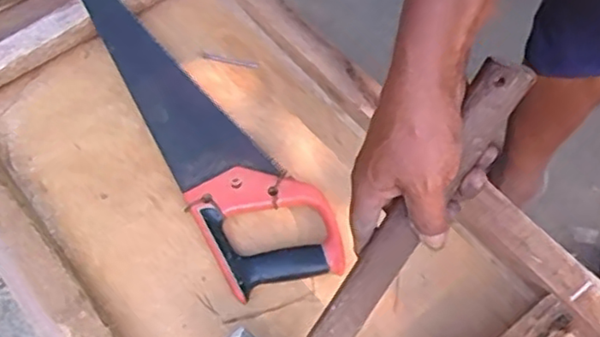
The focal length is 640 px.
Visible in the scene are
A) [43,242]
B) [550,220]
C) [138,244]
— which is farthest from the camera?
[550,220]

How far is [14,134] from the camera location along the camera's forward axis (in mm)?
720

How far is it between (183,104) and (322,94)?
0.161 m

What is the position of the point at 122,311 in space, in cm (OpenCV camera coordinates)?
(-17.9, 14.5, 63.6)

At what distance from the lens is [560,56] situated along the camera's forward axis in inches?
28.14

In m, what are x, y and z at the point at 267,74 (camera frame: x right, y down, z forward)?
(-0.039, -0.112, 0.761)

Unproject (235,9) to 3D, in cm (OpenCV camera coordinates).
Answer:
(-7.9, -19.4, 77.2)

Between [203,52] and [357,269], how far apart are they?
385 mm

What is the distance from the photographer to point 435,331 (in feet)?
2.064

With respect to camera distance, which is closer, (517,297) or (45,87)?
(517,297)

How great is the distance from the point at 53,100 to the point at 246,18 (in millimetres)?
251

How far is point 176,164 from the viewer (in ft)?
2.224

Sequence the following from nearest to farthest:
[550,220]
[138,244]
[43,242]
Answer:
[43,242] → [138,244] → [550,220]

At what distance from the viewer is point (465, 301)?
2.104 ft

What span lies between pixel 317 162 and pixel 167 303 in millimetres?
218

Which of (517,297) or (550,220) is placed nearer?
(517,297)

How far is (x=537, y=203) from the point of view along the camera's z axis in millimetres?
1033

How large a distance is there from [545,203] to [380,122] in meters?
0.699

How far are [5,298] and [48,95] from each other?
0.377 meters

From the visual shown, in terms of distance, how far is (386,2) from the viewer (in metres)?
1.211

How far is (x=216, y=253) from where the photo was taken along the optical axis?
63.3 cm

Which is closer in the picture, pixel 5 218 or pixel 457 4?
pixel 457 4

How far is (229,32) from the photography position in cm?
78.7
